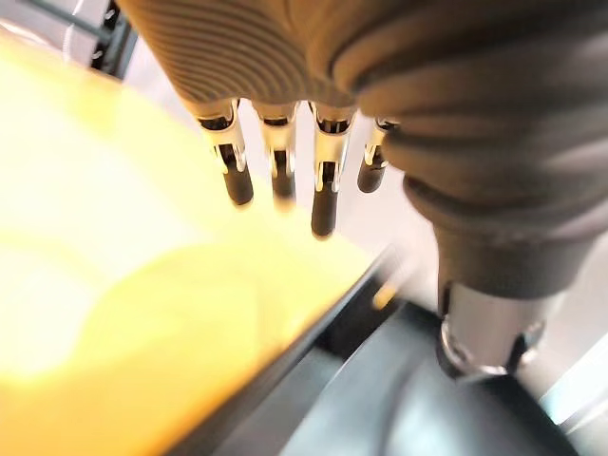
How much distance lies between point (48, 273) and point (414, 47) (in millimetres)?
192

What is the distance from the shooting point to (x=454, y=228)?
6.8cm

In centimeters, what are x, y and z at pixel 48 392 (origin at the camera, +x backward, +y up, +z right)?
(-11.4, -6.3, -10.5)

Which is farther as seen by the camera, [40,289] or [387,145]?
[40,289]

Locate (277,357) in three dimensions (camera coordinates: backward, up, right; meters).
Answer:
(-0.156, -0.066, -0.018)

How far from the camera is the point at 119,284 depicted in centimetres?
16.2

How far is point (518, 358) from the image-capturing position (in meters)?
0.084

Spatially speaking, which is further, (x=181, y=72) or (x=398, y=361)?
(x=398, y=361)

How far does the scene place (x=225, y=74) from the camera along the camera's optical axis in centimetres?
7.4

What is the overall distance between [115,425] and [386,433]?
117 millimetres

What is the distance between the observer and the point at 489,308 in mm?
74

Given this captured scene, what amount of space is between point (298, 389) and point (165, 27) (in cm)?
15.5

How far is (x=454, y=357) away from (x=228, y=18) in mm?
107

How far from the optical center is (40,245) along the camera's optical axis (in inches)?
5.82

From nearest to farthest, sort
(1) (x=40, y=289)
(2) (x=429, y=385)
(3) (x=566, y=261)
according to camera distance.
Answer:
(3) (x=566, y=261), (1) (x=40, y=289), (2) (x=429, y=385)

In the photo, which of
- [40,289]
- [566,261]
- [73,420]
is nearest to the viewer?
[566,261]

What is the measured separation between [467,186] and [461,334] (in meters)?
0.048

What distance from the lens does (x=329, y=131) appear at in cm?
12.9

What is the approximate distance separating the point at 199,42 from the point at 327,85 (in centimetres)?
3.0

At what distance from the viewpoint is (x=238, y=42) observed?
0.204 feet

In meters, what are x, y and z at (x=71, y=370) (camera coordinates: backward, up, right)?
(-0.122, -0.057, -0.102)

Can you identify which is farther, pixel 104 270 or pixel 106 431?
pixel 104 270

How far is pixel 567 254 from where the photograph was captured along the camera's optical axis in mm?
60
